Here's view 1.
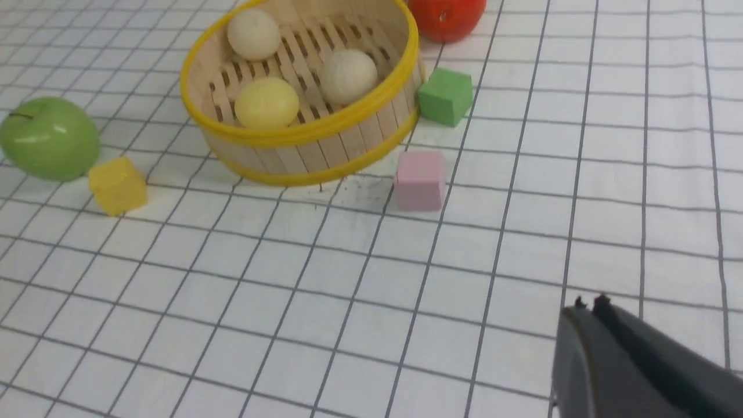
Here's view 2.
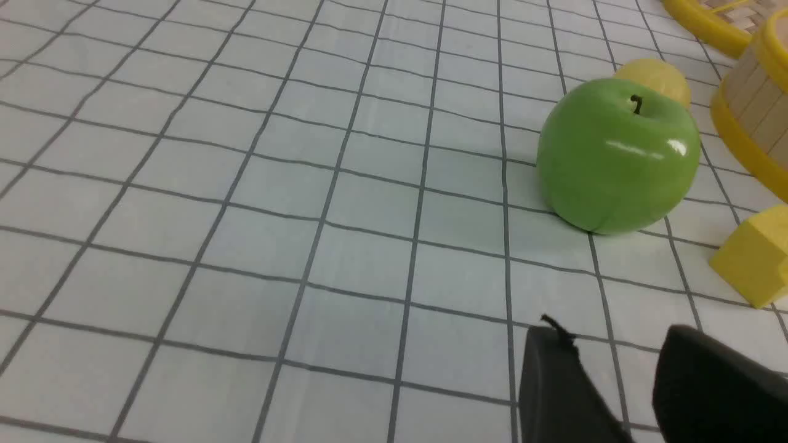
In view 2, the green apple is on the right.
